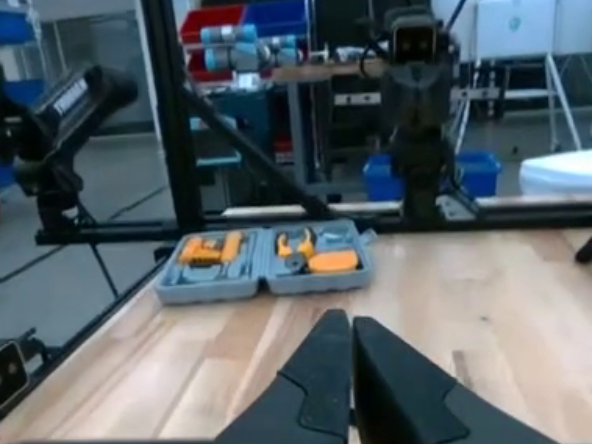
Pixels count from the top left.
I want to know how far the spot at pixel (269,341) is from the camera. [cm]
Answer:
Approx. 48.2 cm
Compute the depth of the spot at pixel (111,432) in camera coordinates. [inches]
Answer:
Approx. 14.7 in
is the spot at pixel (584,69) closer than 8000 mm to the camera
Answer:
Yep
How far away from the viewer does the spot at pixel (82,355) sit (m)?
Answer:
Approx. 0.484 m
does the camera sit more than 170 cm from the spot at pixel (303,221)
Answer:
Nope
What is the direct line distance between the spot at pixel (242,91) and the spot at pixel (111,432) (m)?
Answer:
Approx. 2.231 m
